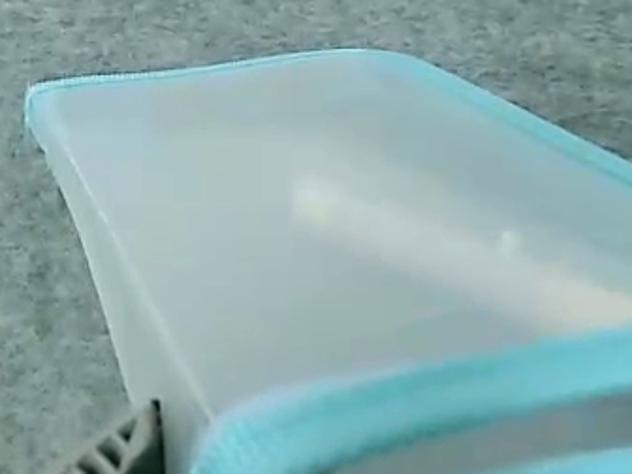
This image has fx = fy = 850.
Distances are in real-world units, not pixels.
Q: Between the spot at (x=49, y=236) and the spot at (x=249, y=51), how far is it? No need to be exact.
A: 0.10 meters
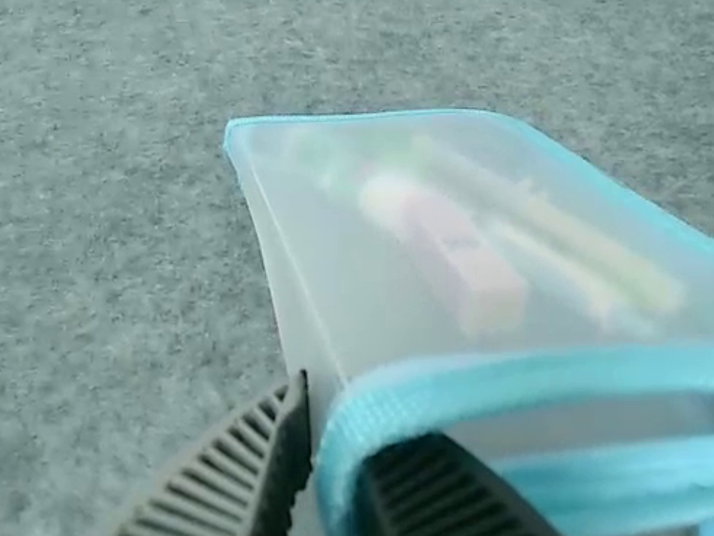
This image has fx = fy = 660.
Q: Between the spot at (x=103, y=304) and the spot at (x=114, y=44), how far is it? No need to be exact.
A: 0.14 meters
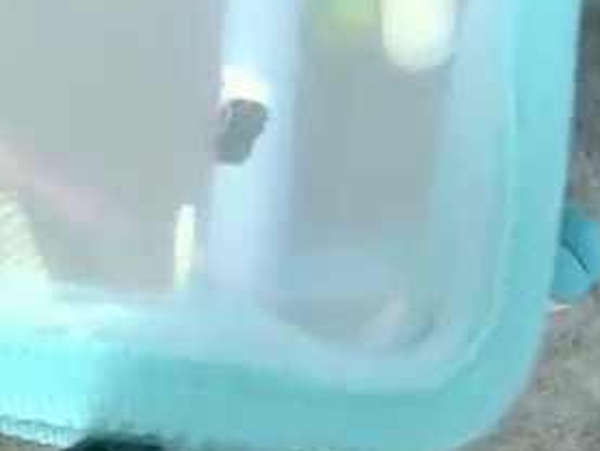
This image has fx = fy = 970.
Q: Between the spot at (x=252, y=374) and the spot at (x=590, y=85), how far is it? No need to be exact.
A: 0.14 meters
